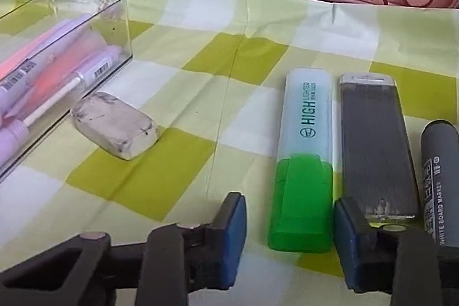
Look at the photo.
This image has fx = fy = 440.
1. From this photo, how wide is the green-capped highlighter near <303, 167>? Reply in plain English.
About 2.4 cm across.
